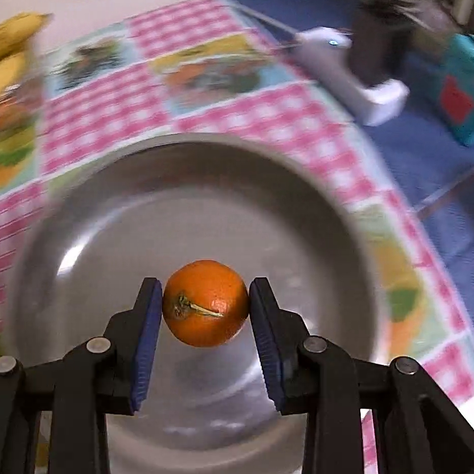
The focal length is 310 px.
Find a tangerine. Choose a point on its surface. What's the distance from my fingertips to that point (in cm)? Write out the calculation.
Where the fingertips would meet: at (204, 292), depth ≈ 12.9 cm
Tangerine: at (204, 305), depth ≈ 10.5 cm
Ahead = object depth - fingertip depth = 10.5 - 12.9 = -2.4 cm
Right of the fingertips ≈ 0.0 cm
Down from the fingertips ≈ -0.2 cm
Straight-line distance = √(ahead² + right² + down²) = √((-2.4)² + 0.0² + (-0.2)²) = 2.4 cm
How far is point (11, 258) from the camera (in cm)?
21.9
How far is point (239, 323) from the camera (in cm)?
11.0
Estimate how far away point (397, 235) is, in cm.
18.9
